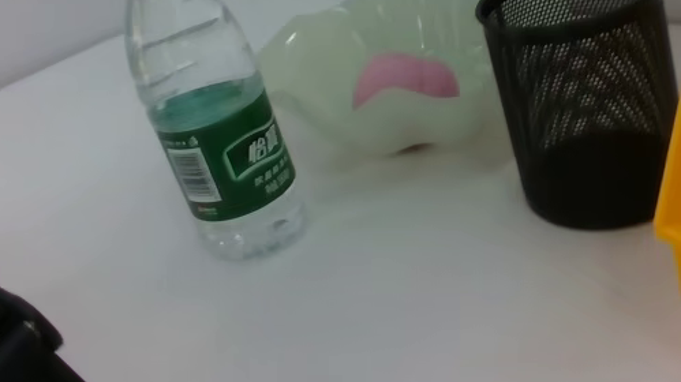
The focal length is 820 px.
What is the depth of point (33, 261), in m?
0.496
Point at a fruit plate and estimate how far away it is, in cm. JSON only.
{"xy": [386, 83], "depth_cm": 47.7}
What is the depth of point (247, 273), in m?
0.423
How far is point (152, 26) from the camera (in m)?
0.394
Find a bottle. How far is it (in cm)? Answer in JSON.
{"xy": [209, 138], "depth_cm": 40.3}
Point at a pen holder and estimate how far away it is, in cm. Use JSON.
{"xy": [584, 96], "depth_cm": 35.1}
